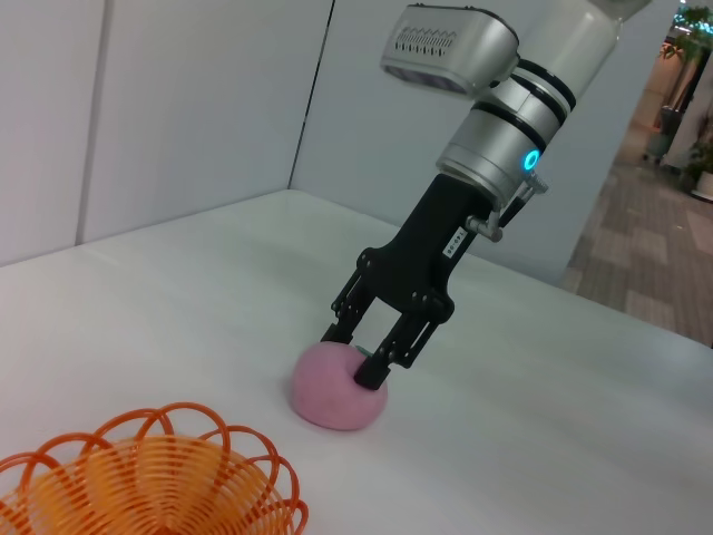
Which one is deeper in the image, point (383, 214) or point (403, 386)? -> point (383, 214)
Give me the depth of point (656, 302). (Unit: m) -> 2.424
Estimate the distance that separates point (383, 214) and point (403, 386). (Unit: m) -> 0.403
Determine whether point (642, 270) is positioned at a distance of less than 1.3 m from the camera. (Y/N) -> N
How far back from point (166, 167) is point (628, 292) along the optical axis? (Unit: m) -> 1.792
